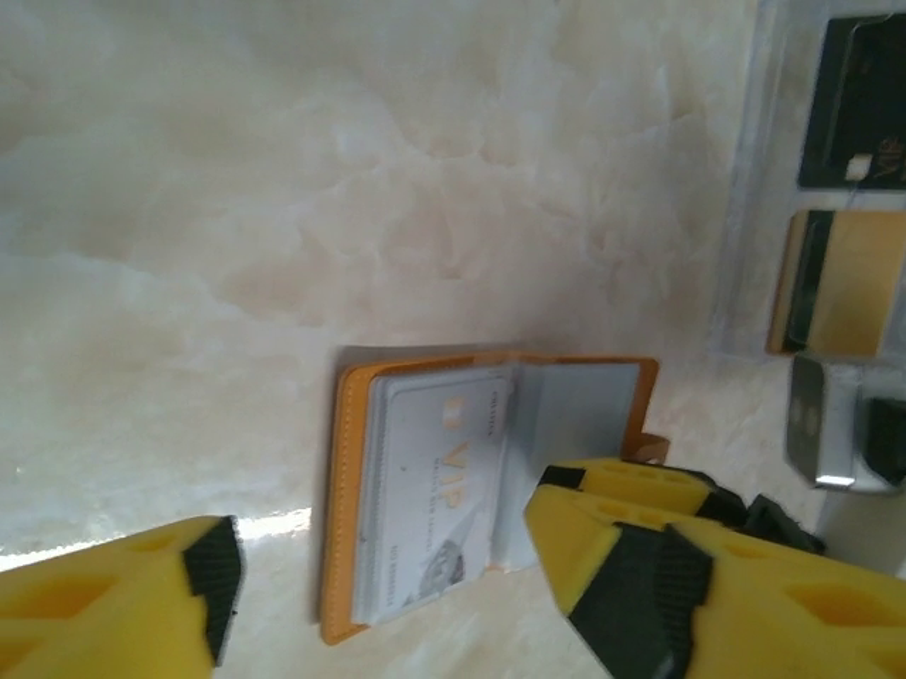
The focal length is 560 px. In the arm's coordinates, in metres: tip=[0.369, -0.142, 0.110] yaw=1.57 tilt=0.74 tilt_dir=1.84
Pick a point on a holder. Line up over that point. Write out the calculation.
Holder: pixel (347, 495)
Going straight down, the gripper lands at: (236, 395)
Gap right in the image ≈ 0.032 m
Gap up in the image ≈ -0.043 m
Image right, in the arm's axes = (cos(yaw), sin(yaw)) = (cos(1.57), sin(1.57)) = (0.001, 1.000)
Image up, in the arm's axes = (-sin(yaw), cos(yaw)) = (-1.000, 0.001)
Move = gap right · image right + gap up · image up = 0.032 · (0.001, 1.000) + (-0.043) · (-1.000, 0.001) = (0.043, 0.032) m
Target = tip + move = (0.369, -0.142) + (0.043, 0.032) = (0.412, -0.110) m
Length of the move = √(0.043² + 0.032²) = 0.054 m
Already lined up (within 0.02 m)? 0.054 ≥ 0.02, so no
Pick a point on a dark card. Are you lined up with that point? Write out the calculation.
Dark card: pixel (850, 99)
Going straight down, the gripper lands at: (236, 395)
Gap right in the image ≈ 0.317 m
Gap up in the image ≈ 0.105 m
Image right, in the arm's axes = (cos(yaw), sin(yaw)) = (cos(1.57), sin(1.57)) = (0.001, 1.000)
Image up, in the arm's axes = (-sin(yaw), cos(yaw)) = (-1.000, 0.001)
Move = gap right · image right + gap up · image up = 0.317 · (0.001, 1.000) + 0.105 · (-1.000, 0.001) = (-0.105, 0.317) m
Target = tip + move = (0.369, -0.142) + (-0.105, 0.317) = (0.264, 0.175) m
Length of the move = √((-0.105)² + 0.317²) = 0.334 m
Lined up (within 0.02 m)? 0.334 ≥ 0.02, so no
